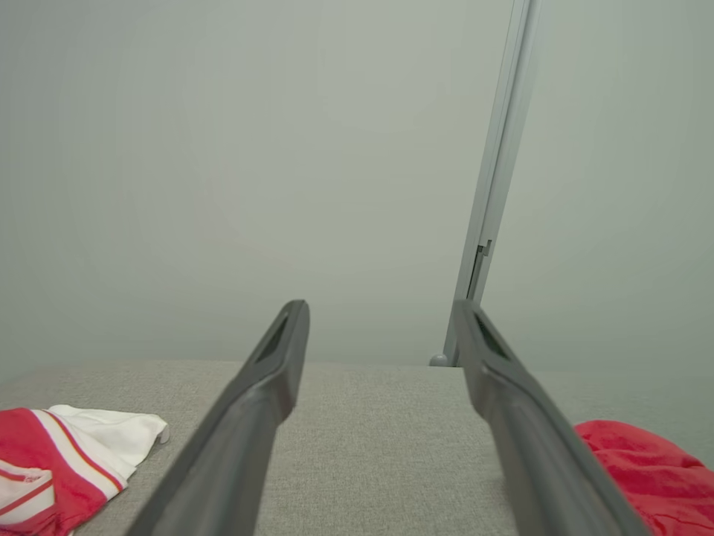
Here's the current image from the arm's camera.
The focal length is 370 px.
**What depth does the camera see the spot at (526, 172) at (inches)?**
27.0

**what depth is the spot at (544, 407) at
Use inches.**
2.5

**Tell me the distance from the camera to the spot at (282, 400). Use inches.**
3.2

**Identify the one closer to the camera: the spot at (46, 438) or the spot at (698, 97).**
spot at (46, 438)

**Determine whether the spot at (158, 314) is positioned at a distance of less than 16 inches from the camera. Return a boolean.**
false

